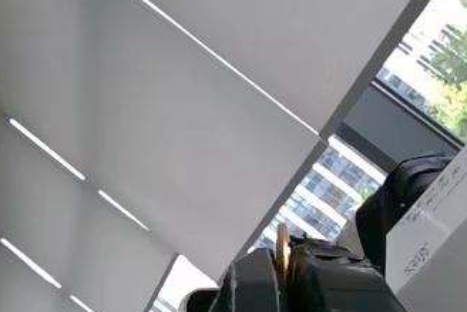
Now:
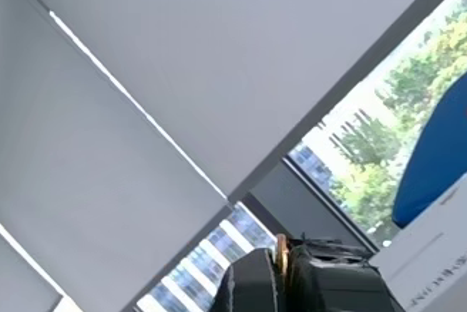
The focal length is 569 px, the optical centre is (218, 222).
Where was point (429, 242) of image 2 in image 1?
out of view
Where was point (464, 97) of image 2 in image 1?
out of view
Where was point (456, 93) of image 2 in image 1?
out of view
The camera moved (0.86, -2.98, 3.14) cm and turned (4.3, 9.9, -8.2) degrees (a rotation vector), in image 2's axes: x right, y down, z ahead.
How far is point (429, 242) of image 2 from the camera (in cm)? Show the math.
Match in image 1: out of view, so can't triangulate
Depth ≈ 27.4 cm
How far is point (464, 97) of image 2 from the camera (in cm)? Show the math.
Match in image 1: out of view, so can't triangulate
Depth ≈ 47.3 cm
